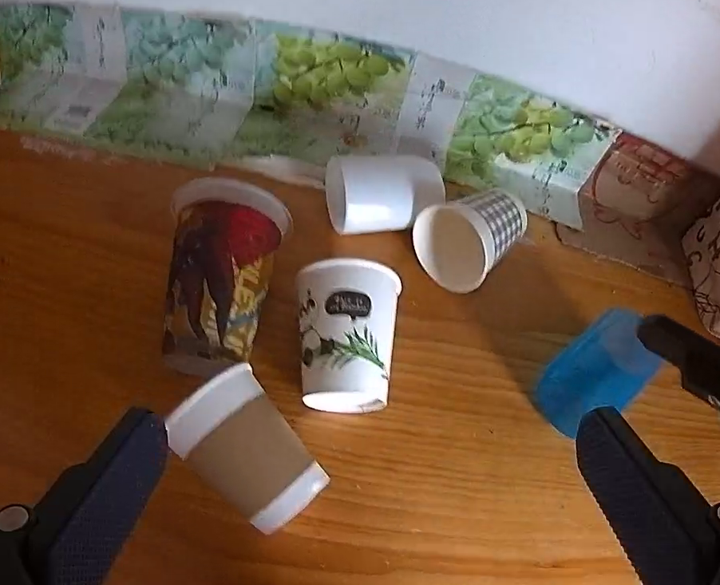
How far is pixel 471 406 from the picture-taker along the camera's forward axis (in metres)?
0.347

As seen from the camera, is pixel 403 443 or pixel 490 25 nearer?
pixel 403 443

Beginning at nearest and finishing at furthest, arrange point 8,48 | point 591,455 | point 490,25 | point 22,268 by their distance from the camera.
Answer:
point 591,455 < point 22,268 < point 490,25 < point 8,48

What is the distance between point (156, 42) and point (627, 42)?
1.503 ft

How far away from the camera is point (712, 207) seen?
1.485 ft

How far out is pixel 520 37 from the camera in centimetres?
37.2

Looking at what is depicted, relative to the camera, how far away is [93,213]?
375 millimetres

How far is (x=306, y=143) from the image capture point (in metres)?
0.461

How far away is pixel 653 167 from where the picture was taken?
0.446 metres

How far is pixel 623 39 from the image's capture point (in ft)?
1.132

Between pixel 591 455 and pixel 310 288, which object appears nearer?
pixel 591 455

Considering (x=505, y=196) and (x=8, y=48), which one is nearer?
(x=505, y=196)

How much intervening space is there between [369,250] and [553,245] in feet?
0.615

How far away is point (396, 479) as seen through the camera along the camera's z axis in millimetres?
308

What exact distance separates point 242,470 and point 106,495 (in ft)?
0.560

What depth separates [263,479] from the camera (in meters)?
0.243

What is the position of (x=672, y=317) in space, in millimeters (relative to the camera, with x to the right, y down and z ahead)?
(325, 29, 437)

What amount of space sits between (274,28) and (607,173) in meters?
0.372

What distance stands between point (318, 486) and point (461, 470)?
0.377 ft

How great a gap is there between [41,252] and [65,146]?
0.133m

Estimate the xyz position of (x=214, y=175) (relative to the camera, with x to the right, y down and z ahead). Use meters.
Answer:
(-0.132, -0.105, 0.420)

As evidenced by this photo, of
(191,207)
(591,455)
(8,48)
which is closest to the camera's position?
(591,455)

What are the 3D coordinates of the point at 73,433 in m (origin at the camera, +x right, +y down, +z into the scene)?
(-0.192, 0.096, 0.279)
